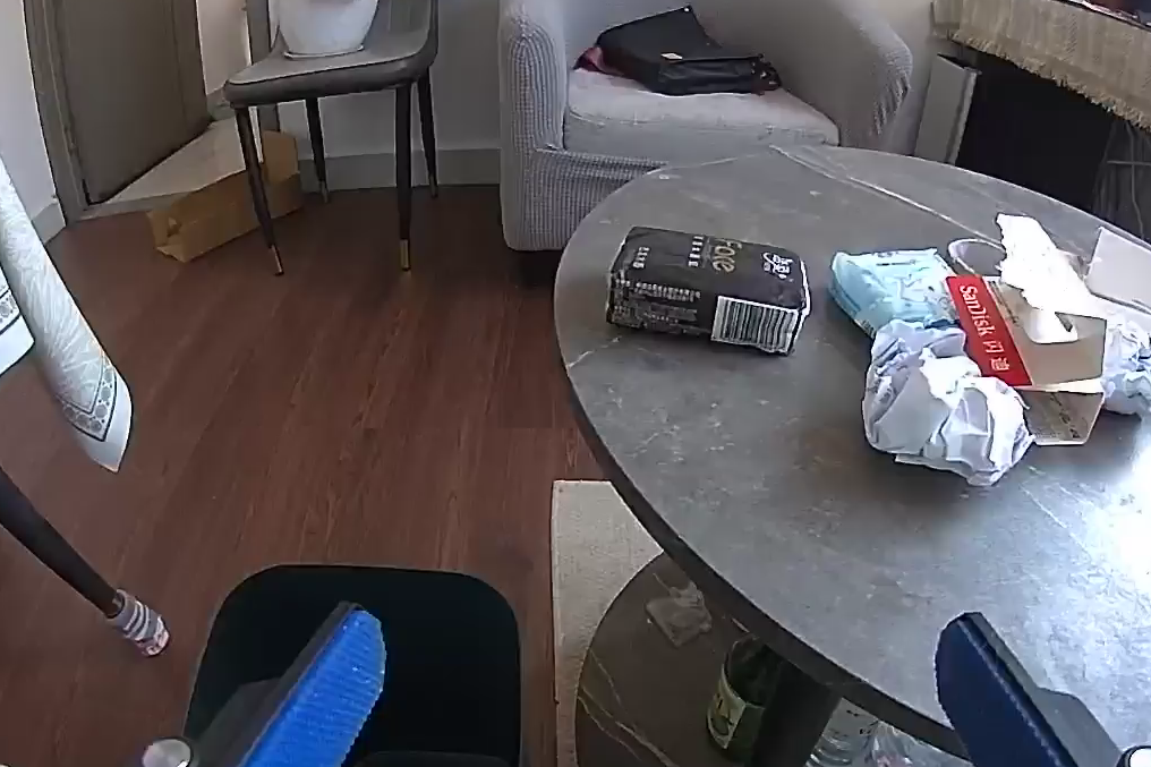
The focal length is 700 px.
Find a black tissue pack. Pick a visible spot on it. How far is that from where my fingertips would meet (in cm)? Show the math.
Where the fingertips would meet: at (653, 599), depth ≈ 13.1 cm
Black tissue pack: at (709, 291), depth ≈ 24.8 cm
Ahead = object depth - fingertip depth = 24.8 - 13.1 = 11.7 cm
Right of the fingertips ≈ 2.0 cm
Down from the fingertips ≈ -8.0 cm
Distance = sqrt(ahead^2 + right^2 + down^2) = sqrt(11.7^2 + 2.0^2 + (-8.0)^2) = 14.3 cm
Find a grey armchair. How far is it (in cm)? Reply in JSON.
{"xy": [680, 120], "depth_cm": 107.0}
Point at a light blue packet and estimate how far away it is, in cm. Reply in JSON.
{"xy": [888, 286], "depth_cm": 27.1}
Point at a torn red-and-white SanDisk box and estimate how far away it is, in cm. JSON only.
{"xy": [1036, 337], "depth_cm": 23.3}
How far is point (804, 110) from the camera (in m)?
1.193
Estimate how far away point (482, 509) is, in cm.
87.4
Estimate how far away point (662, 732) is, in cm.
52.6
